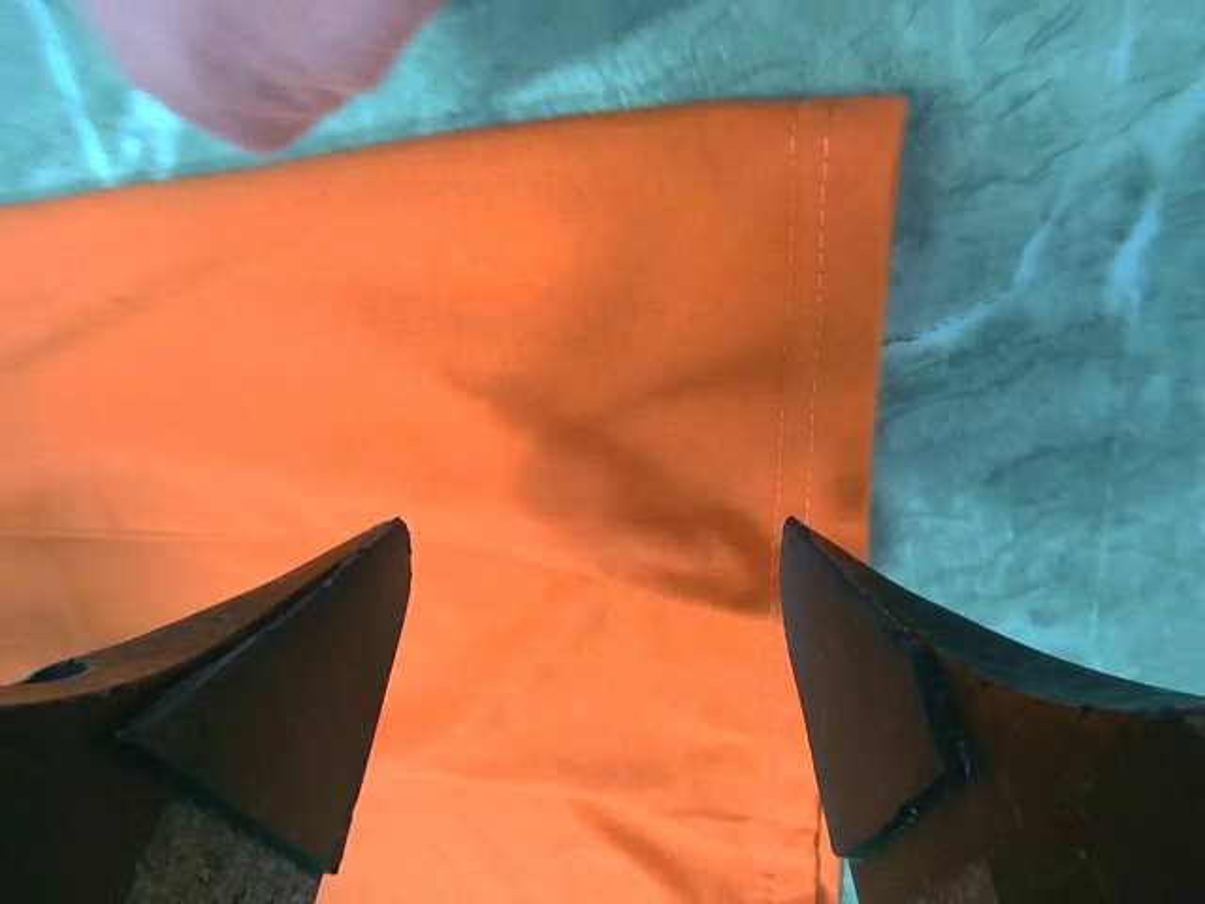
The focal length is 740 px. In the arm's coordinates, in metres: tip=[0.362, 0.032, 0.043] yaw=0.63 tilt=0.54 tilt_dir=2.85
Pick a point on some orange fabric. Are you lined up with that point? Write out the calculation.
Orange fabric: pixel (575, 347)
Going straight down, the gripper lands at: (634, 480)
Offset right in the image ~ -0.016 m
Offset up in the image ~ 0.029 m
Image right, in the arm's axes = (cos(yaw), sin(yaw)) = (cos(0.63), sin(0.63)) = (0.808, 0.589)
Image up, in the arm's axes = (-sin(yaw), cos(yaw)) = (-0.589, 0.808)
Move = offset right * image right + offset up * image up = -0.016 * (0.808, 0.589) + 0.029 * (-0.589, 0.808) = (-0.030, 0.014) m
Goal = tip + move = (0.362, 0.032) + (-0.030, 0.014) = (0.332, 0.046) m
Length of the move = sqrt((-0.030)**2 + 0.014**2) = 0.033 m
Lined up (within 0.02 m)? 0.033 >= 0.02, so no
